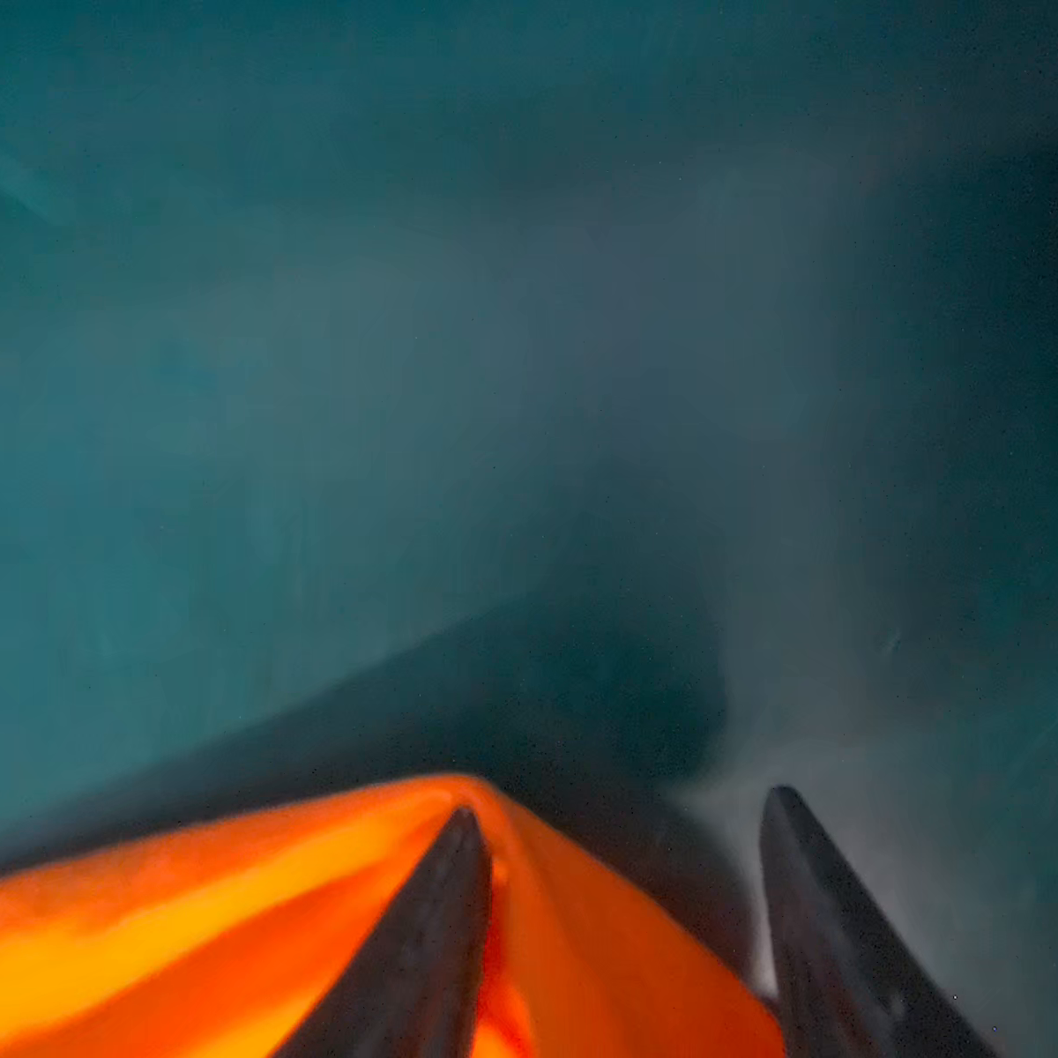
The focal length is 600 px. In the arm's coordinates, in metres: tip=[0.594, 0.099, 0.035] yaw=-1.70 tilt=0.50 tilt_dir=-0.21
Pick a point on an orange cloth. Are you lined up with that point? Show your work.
Orange cloth: at (174, 945)
Where the gripper would land: (602, 793)
Gap right in the image: about -0.072 m
Gap up in the image: about -0.018 m
Image right, in the arm's axes = (cos(yaw), sin(yaw)) = (cos(-1.70), sin(-1.70)) = (-0.129, -0.992)
Image up, in the arm's axes = (-sin(yaw), cos(yaw)) = (0.992, -0.129)
Move = gap right * image right + gap up * image up = -0.072 * (-0.129, -0.992) + (-0.018) * (0.992, -0.129) = (-0.009, 0.074) m
Goal = tip + move = (0.594, 0.099) + (-0.009, 0.074) = (0.585, 0.173) m
Distance to move = sqrt((-0.009)^2 + 0.074^2) = 0.075 m
Lined up (within 0.02 m)? 0.075 >= 0.02, so no
